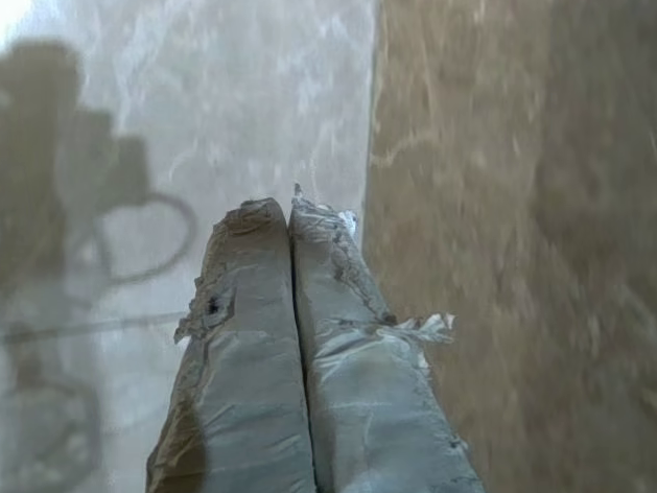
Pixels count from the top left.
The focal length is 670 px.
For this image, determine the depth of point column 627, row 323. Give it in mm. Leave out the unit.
430

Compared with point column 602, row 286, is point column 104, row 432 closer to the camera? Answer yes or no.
No.

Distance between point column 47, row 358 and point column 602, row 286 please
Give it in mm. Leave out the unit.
453

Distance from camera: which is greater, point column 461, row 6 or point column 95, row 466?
point column 95, row 466

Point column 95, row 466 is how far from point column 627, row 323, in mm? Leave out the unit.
496

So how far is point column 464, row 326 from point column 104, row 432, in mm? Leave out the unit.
358

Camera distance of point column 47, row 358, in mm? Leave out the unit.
583

